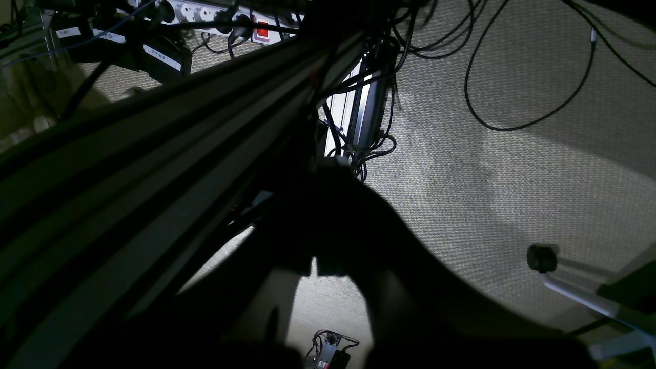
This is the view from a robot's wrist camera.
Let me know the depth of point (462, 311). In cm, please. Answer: 5.1
